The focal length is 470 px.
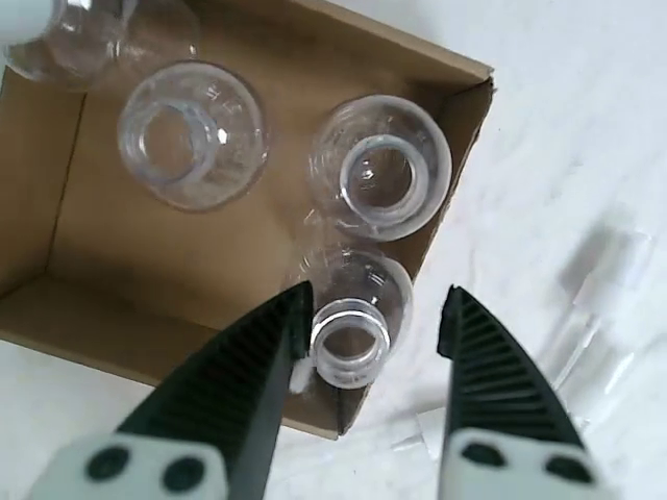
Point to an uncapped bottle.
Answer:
(352, 343)

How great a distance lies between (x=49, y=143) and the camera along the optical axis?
19.8 cm

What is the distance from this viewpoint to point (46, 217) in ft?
0.710

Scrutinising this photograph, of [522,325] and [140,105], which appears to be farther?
[522,325]

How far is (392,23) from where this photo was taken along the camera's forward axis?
0.736 feet

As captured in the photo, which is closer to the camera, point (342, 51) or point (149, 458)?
point (149, 458)

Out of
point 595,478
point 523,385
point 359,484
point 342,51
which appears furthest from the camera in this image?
point 359,484

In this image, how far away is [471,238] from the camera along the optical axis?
0.800 ft

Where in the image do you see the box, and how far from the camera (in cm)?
(250,250), 23.5 cm

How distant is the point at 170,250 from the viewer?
0.770 ft

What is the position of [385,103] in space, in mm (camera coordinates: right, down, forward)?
(12, -40, 130)

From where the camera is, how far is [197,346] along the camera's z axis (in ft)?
0.723

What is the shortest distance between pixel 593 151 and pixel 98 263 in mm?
254

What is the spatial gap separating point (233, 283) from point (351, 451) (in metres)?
0.117

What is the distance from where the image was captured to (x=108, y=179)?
0.226 m

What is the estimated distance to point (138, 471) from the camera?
0.233 ft

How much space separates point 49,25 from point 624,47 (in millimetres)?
243

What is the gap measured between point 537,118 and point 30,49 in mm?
211

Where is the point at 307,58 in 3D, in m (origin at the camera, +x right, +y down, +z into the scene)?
(-0.016, -0.088, 0.216)
